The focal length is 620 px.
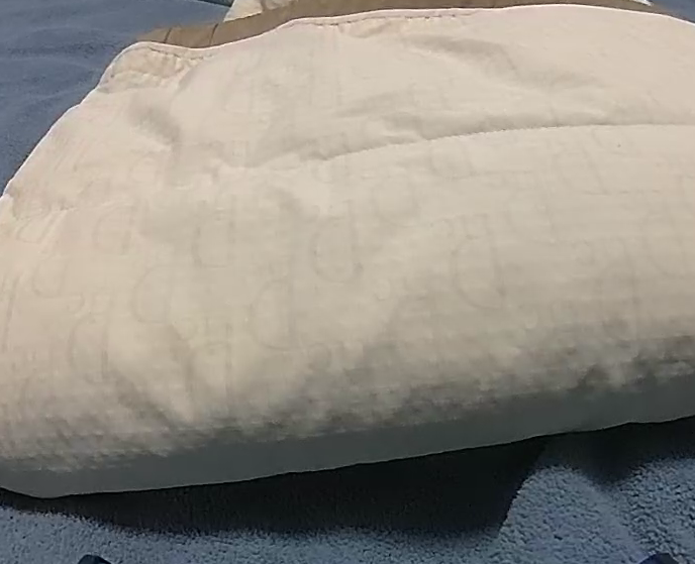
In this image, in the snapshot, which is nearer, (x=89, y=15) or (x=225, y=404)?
(x=225, y=404)

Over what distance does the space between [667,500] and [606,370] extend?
0.038m

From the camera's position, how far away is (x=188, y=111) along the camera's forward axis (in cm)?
20.9

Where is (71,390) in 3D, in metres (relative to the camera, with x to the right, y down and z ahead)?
(-0.064, 0.023, 0.133)

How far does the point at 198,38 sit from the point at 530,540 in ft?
0.827

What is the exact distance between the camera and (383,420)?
12.6 cm

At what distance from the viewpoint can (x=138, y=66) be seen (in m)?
0.258

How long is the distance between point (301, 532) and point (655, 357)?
0.090 metres

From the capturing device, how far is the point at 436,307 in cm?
12.8

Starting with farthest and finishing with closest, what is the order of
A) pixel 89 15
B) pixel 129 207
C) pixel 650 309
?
pixel 89 15 > pixel 129 207 > pixel 650 309

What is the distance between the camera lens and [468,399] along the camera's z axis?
125mm

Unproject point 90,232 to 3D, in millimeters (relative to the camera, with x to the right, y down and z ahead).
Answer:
(-70, -16, 161)

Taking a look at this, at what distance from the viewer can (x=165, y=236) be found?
15.3cm

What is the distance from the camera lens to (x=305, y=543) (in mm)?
133

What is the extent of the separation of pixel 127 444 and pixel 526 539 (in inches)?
3.64

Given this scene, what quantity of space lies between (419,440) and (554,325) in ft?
0.124

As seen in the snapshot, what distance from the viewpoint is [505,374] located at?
0.409ft

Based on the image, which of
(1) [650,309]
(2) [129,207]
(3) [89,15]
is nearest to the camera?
(1) [650,309]

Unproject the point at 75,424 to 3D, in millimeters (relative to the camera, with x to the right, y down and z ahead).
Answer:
(-63, 31, 131)

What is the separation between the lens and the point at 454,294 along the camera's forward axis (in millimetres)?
129

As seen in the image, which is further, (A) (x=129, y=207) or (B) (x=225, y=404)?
(A) (x=129, y=207)

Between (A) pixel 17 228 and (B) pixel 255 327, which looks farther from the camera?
(A) pixel 17 228

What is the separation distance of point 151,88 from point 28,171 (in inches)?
2.40
